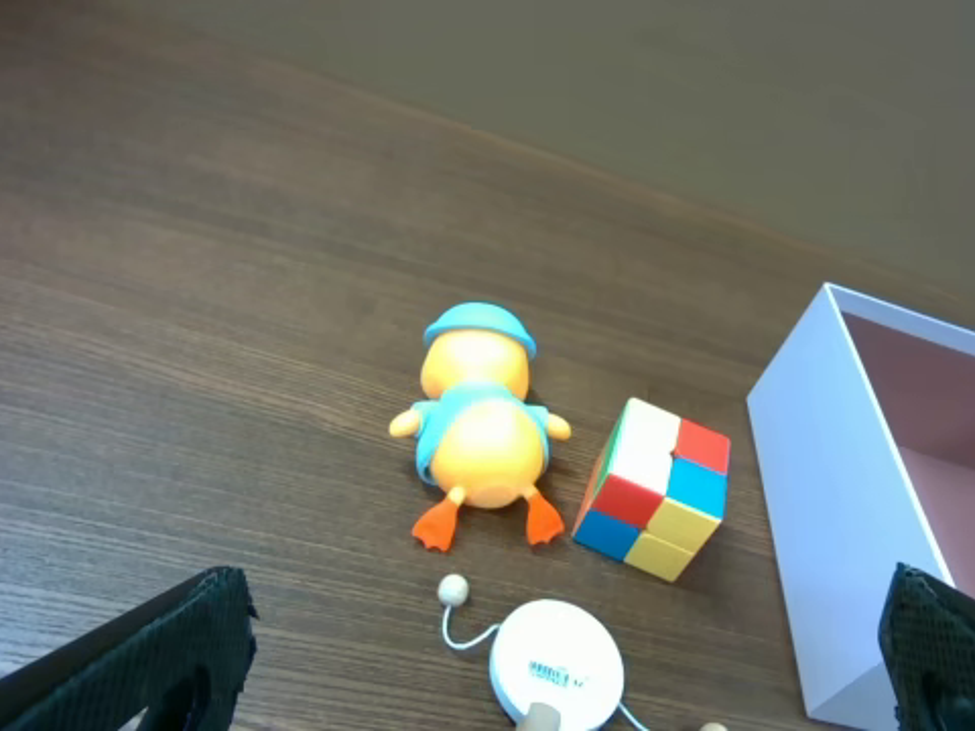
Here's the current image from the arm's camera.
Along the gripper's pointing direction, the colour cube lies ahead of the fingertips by 143 mm.
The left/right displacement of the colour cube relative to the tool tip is 35 mm right.
